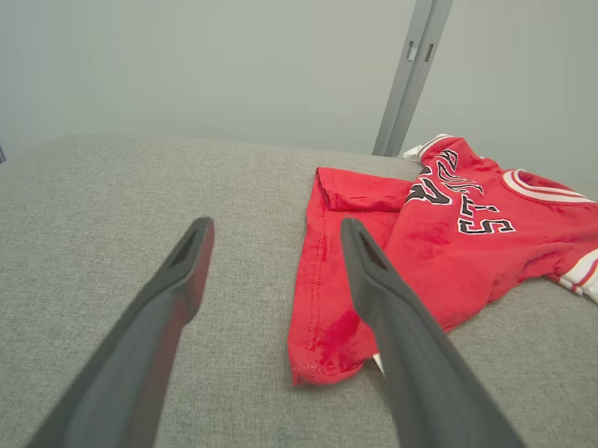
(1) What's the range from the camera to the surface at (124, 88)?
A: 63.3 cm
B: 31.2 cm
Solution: A
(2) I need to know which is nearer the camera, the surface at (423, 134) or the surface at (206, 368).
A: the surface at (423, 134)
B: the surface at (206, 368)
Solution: B
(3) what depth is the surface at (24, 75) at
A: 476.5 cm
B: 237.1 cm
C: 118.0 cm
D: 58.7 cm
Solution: D
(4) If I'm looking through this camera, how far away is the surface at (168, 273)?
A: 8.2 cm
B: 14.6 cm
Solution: A
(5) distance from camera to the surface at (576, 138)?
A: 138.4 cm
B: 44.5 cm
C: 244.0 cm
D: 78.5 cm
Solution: D
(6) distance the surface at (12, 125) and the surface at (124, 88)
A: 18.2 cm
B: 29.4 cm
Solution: B
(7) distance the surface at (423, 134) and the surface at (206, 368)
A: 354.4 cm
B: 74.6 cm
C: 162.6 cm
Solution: B
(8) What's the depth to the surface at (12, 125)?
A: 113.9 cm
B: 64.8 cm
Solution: B
